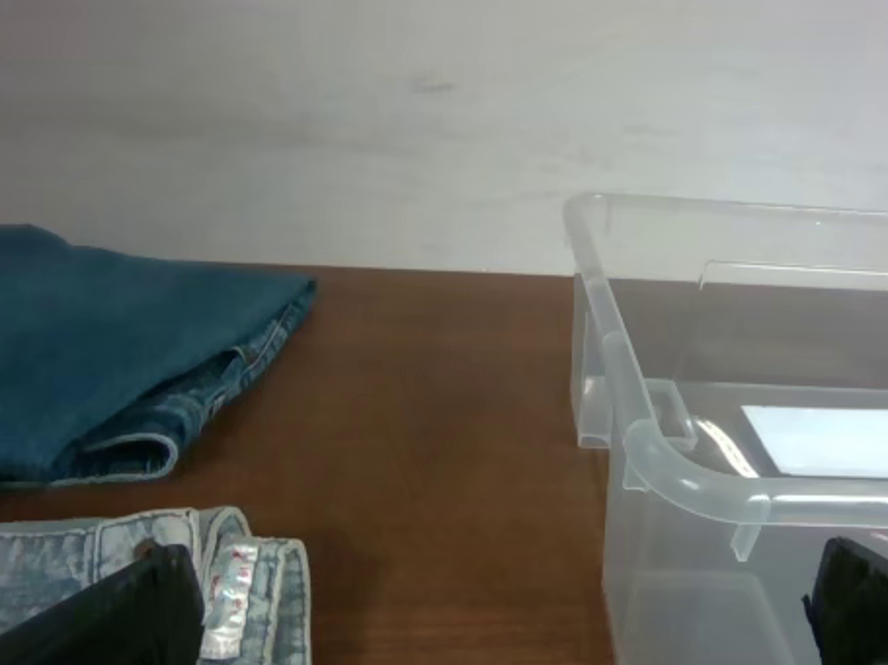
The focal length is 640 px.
- the blue garment at (71, 350) offset from the gripper tips along pointing direction (millimetres): 260
- fingertip-to-container at (851, 381) distance (millimetres): 436
- the blue garment at (71, 350) left/right of gripper: left
